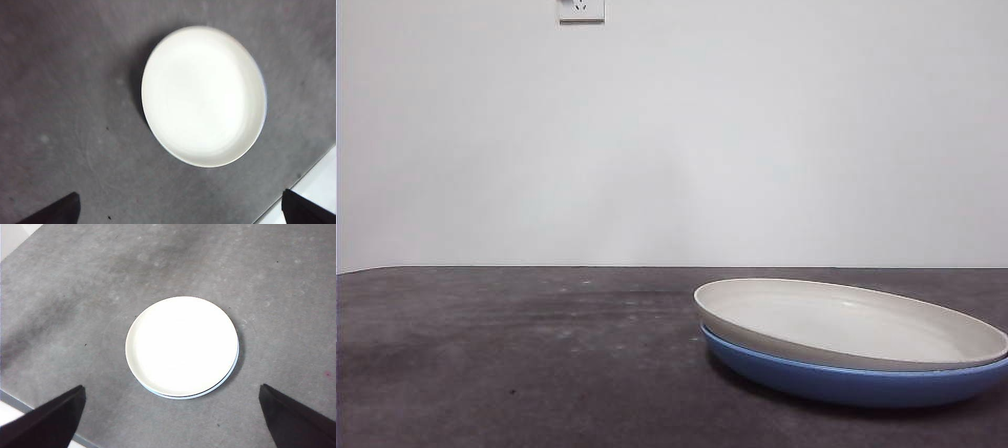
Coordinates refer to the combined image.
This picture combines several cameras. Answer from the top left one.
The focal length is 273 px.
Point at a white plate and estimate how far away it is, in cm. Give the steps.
Position in the image: (203, 96)
Edges: (154, 48), (252, 145)
Size in the image = √((252 − 154)² + (145 − 48)²) = 138 px
True size ≈ 20.4 cm
Depth = focal length × true size / size in the image = 273 × 20.4 / 138 = 40.4 cm
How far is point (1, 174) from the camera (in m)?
0.344
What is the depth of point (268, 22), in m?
0.484
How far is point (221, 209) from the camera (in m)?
0.429
